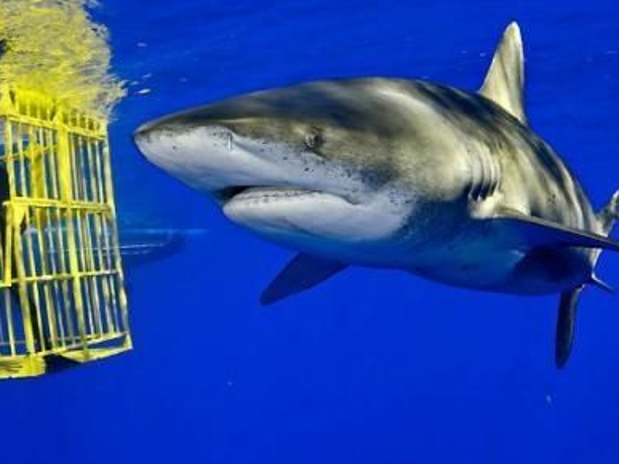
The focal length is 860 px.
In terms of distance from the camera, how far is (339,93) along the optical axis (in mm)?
3812

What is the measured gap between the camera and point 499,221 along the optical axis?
14.8ft

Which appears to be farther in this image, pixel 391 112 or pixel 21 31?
pixel 21 31

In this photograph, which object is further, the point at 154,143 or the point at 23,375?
the point at 23,375

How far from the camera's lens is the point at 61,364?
6.87m

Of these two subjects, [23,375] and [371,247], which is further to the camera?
[23,375]

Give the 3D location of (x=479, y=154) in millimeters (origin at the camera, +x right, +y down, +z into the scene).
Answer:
(862, -396, 4354)

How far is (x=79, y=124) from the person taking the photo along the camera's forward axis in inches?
603

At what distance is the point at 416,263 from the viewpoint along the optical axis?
15.1 ft

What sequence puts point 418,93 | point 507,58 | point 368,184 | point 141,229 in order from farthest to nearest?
point 141,229 → point 507,58 → point 418,93 → point 368,184

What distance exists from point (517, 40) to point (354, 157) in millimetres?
3775

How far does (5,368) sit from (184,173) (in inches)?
180

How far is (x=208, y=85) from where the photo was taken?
19.7 m

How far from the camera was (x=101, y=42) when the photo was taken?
14.9 meters

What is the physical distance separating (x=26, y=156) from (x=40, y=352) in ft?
7.75

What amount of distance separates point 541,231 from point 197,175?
88.5 inches

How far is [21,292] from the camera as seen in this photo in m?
6.92

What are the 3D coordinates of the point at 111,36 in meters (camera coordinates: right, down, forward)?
(-3.44, -3.40, 14.68)

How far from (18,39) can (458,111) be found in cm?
1036

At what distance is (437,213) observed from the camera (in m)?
3.98

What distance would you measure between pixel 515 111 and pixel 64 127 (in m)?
4.52

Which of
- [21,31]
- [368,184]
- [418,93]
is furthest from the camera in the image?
[21,31]

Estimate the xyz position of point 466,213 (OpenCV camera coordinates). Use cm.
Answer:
(78, -9, 430)
